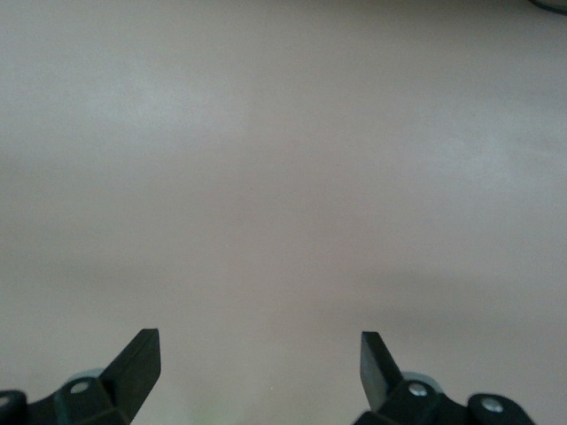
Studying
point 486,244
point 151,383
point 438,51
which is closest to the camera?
point 151,383

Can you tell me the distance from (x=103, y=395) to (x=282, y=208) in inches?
19.88

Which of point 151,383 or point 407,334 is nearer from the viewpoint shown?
point 151,383

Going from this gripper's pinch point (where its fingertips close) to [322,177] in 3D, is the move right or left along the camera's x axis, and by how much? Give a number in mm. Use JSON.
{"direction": "right", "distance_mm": 74}

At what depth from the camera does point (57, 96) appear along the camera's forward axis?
588mm

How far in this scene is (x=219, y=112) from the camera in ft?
1.925

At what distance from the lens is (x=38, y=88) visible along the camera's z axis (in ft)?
1.924

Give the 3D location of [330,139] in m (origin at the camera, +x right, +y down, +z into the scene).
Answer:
(0.076, -0.128, 0.589)

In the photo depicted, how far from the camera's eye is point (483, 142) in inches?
23.01

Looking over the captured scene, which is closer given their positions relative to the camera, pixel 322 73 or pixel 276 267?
pixel 322 73

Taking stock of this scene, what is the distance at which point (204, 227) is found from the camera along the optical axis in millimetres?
612

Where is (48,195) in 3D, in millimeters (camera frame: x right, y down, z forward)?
(-426, -33, 609)

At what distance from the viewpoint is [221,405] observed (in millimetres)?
656

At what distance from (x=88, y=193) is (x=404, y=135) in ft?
1.854

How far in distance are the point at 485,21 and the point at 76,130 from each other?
2.349ft

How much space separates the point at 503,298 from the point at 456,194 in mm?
213

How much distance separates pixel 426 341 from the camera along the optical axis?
63.0 cm

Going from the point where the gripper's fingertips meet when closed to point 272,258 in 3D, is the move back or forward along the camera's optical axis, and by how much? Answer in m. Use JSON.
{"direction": "forward", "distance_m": 0.453}

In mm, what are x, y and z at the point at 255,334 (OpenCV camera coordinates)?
(-56, 224, 636)

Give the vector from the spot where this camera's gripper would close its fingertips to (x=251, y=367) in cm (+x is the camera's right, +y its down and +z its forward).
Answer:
(-5.4, 23.1, 48.0)

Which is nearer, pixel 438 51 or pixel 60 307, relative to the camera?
pixel 438 51

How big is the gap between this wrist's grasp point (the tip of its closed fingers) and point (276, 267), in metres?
0.457

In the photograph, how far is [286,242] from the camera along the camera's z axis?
24.13 inches

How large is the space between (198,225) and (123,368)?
50.5cm

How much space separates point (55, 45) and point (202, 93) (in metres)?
0.262

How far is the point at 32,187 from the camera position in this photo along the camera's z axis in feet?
1.995

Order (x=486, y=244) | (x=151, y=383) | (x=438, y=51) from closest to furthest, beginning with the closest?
(x=151, y=383) < (x=438, y=51) < (x=486, y=244)
